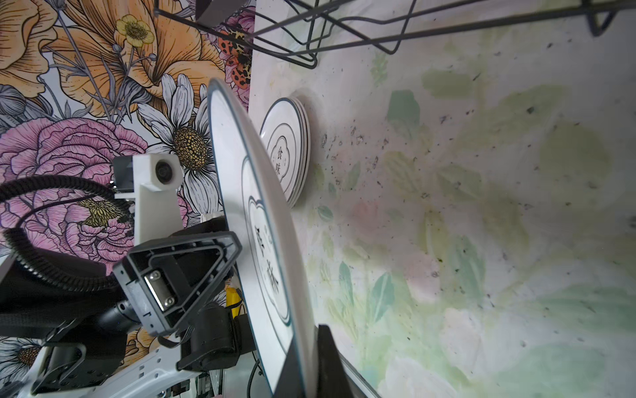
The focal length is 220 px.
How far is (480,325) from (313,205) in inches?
8.78

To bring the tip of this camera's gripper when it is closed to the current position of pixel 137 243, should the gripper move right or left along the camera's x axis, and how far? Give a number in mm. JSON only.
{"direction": "left", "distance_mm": 145}

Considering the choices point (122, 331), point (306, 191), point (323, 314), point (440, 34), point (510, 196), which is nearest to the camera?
point (510, 196)

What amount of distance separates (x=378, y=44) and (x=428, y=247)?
20.0 centimetres

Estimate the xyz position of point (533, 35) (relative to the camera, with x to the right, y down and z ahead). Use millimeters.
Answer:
(135, -100, 136)

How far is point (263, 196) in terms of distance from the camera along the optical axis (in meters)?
0.067

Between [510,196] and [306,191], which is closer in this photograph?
[510,196]

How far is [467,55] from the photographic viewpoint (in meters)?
0.165

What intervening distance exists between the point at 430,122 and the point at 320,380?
0.639 ft

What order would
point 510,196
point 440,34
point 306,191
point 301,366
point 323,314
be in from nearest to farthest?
1. point 301,366
2. point 510,196
3. point 440,34
4. point 323,314
5. point 306,191

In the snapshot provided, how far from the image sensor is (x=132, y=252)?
15.6 cm

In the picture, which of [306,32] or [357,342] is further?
[306,32]

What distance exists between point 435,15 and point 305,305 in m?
0.240

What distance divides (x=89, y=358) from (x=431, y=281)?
32.8cm

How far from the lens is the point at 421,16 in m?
0.196

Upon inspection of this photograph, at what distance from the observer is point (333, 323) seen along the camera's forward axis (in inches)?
11.34

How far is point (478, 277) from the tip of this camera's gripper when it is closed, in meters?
0.135

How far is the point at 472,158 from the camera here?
0.529ft

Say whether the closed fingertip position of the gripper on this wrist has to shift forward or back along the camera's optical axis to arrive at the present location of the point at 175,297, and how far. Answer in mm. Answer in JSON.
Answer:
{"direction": "forward", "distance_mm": 72}

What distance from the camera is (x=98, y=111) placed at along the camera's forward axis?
0.494m

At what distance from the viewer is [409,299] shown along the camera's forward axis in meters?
0.201

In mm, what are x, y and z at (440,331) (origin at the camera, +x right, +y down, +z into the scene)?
(103, 90, 177)

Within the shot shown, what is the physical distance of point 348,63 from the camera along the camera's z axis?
272 mm

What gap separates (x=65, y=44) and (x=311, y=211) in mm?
604

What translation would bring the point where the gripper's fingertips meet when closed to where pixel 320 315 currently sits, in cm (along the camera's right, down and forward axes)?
(1.3, 8.5, 21.5)

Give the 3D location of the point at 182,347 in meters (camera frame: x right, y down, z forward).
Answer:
(-0.197, 0.194, 0.339)
